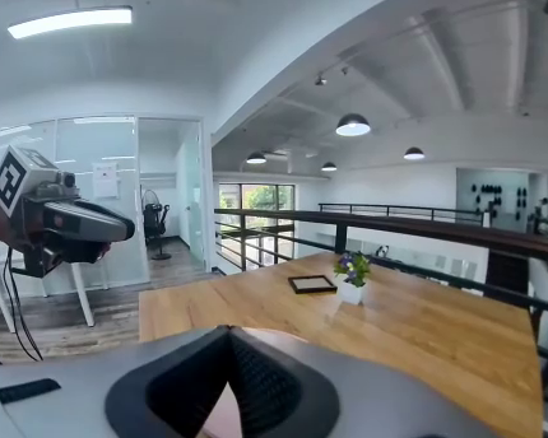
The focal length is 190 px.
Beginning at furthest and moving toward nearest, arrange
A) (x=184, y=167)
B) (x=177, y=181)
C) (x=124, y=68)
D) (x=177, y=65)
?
(x=177, y=181) → (x=184, y=167) → (x=177, y=65) → (x=124, y=68)

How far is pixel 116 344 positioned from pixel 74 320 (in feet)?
2.263

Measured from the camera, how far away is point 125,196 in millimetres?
1984

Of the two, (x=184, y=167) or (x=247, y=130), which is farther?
(x=247, y=130)

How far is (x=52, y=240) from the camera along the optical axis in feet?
0.449

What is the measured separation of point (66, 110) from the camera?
137.4cm

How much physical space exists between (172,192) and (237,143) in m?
2.354

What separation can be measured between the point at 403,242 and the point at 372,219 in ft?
14.169

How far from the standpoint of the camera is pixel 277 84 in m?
1.558

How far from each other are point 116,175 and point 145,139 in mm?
1787

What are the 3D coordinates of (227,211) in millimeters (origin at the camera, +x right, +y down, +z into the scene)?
(-606, -98, 2488)

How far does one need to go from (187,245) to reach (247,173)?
9.204 feet

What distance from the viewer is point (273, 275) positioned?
2.522 feet

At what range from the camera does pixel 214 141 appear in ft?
9.492

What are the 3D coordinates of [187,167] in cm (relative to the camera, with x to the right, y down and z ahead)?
(-146.3, -93.3, 309.3)

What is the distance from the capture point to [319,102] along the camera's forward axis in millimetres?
4124

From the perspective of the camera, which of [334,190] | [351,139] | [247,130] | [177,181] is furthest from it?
[334,190]

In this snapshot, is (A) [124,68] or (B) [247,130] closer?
(A) [124,68]

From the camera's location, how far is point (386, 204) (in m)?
5.629

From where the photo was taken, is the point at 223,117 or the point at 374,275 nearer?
the point at 374,275

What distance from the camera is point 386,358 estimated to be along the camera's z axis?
0.330 metres

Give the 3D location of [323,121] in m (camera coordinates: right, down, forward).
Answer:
(1.389, -2.615, 5.063)

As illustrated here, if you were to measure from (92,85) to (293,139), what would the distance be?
17.343 feet
